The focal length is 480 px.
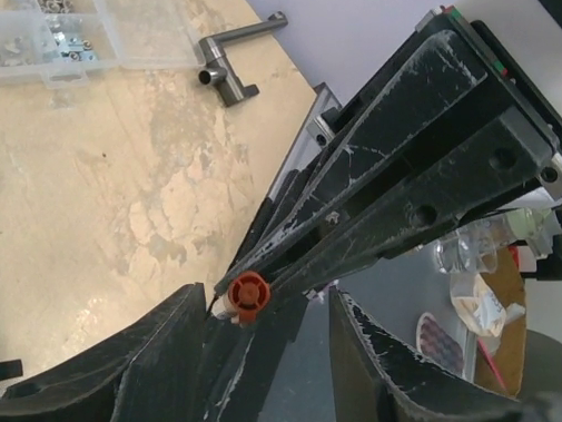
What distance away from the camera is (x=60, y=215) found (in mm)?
431

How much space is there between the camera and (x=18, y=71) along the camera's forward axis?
402 mm

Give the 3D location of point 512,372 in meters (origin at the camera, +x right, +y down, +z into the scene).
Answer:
(0.635, 0.443, 1.285)

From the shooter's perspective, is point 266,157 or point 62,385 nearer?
point 62,385

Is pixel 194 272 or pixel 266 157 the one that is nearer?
pixel 194 272

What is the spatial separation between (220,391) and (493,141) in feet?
1.399

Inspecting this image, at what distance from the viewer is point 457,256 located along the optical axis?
3.023 ft

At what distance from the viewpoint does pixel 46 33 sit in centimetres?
42.3

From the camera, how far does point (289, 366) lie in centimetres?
57.8

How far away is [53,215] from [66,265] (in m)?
0.046

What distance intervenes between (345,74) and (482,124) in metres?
0.645

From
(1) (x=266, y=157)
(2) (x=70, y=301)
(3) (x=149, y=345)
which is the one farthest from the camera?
(1) (x=266, y=157)

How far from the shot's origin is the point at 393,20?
687 millimetres

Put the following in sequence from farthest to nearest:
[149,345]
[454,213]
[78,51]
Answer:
[78,51], [454,213], [149,345]

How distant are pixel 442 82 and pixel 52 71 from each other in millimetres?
380

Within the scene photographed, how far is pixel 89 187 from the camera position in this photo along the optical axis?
45.8cm

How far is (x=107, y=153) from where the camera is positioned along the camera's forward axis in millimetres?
480

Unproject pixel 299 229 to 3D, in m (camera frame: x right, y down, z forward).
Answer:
(0.007, 0.007, 0.177)

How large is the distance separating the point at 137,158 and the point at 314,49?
0.385 m

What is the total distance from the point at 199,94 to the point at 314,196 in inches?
17.88

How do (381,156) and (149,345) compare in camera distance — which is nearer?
(149,345)

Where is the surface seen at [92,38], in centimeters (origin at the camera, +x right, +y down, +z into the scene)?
(-18.0, -16.5, 46.2)

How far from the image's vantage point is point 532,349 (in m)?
1.427
